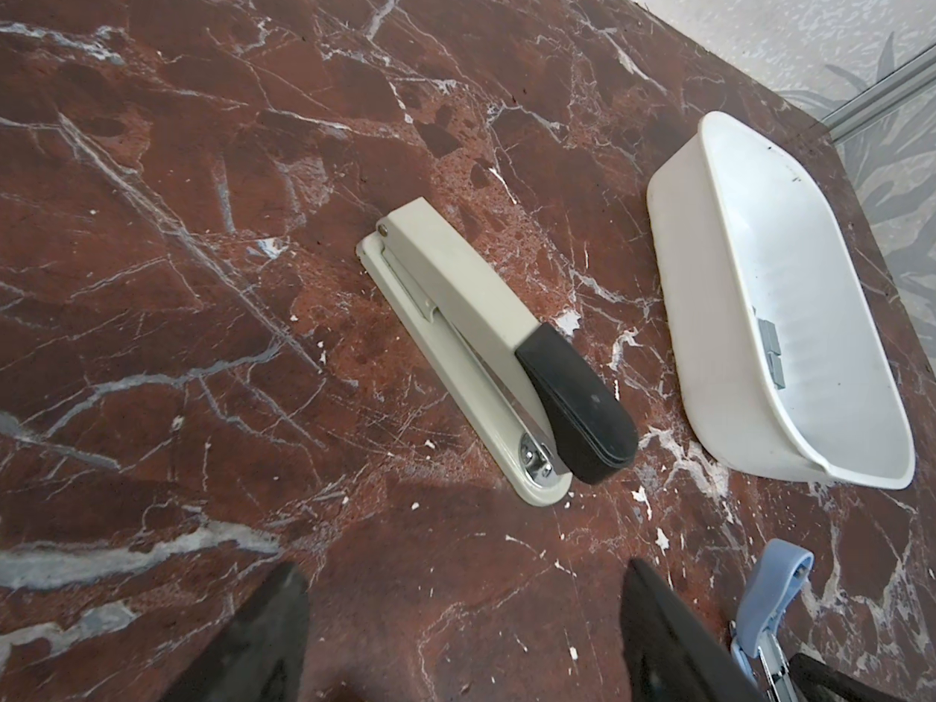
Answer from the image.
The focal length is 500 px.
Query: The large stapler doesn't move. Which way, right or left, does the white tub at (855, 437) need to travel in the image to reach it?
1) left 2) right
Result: 1)
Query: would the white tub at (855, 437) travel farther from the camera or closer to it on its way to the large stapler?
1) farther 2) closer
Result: 2)
